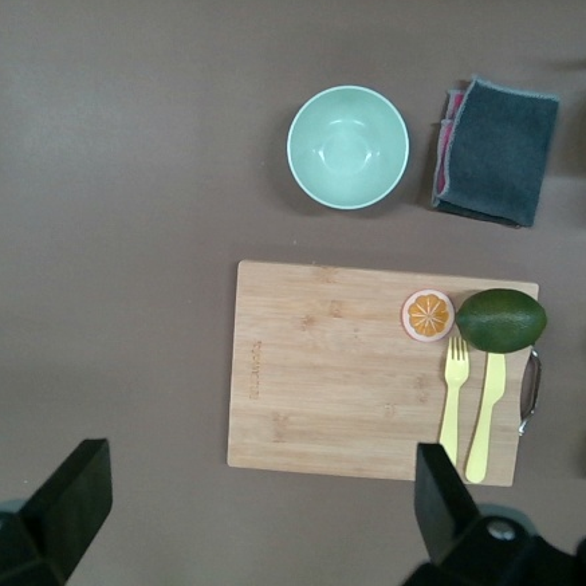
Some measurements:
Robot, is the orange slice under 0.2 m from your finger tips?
no
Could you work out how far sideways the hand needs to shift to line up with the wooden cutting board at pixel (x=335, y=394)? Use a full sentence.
The sideways correction needed to align the end effector with the wooden cutting board is 0.052 m right.
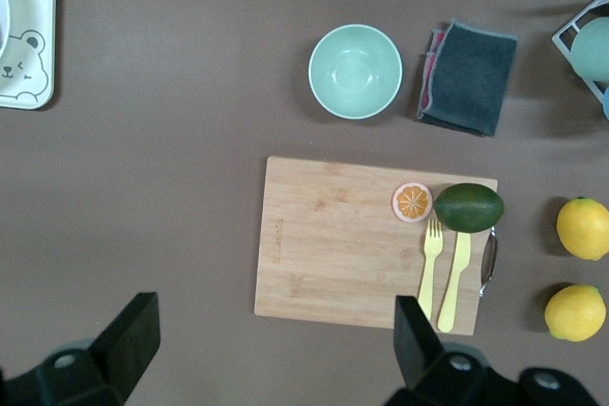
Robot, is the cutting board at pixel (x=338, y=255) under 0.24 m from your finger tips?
no
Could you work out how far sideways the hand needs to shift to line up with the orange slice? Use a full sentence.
The sideways correction needed to align the end effector with the orange slice is 0.163 m right.
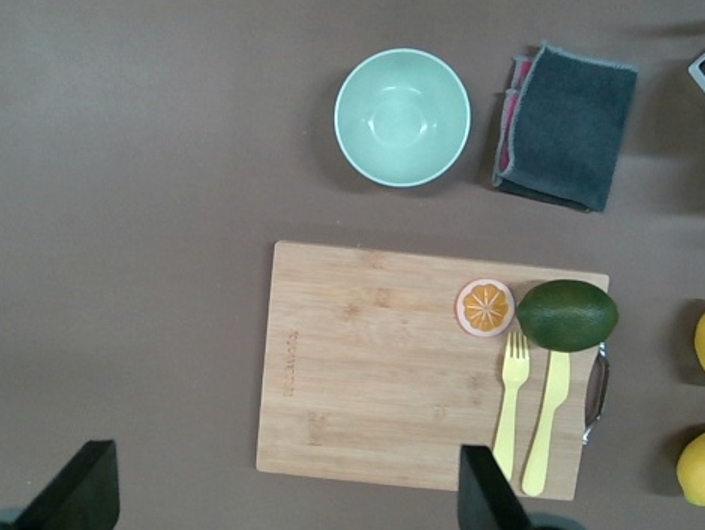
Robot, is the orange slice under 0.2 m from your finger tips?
no
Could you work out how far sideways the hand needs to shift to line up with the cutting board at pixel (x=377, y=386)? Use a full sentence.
The sideways correction needed to align the end effector with the cutting board is 0.060 m right.
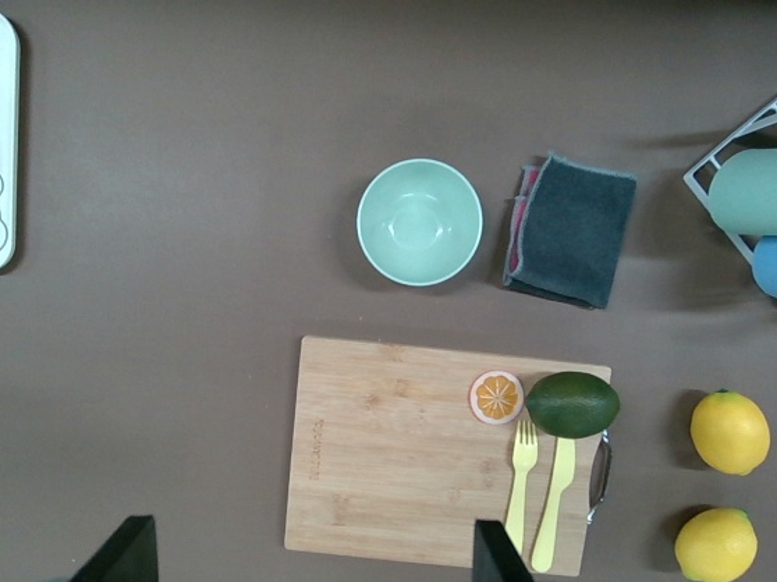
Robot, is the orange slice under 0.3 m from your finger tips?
no
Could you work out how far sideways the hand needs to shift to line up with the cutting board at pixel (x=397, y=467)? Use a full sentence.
The sideways correction needed to align the end effector with the cutting board is 0.060 m right.
